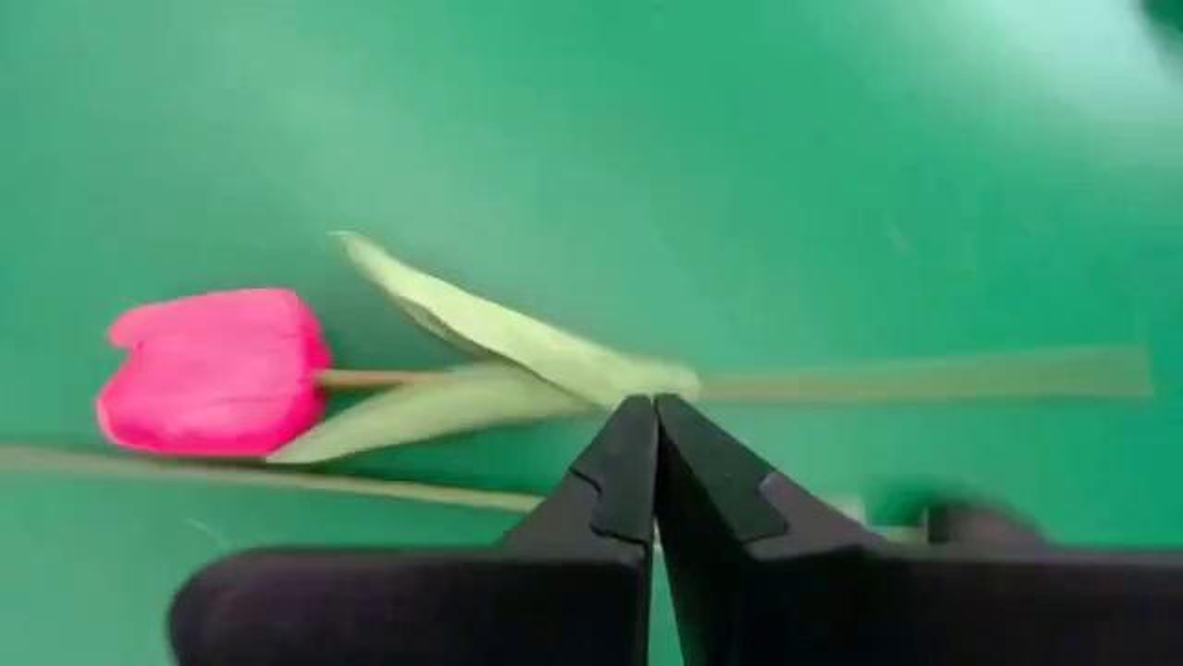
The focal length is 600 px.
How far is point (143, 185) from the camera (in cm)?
15.4
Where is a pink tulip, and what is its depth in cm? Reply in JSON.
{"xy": [206, 370], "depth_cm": 13.1}
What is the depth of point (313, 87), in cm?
16.6
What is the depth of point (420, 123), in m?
0.173
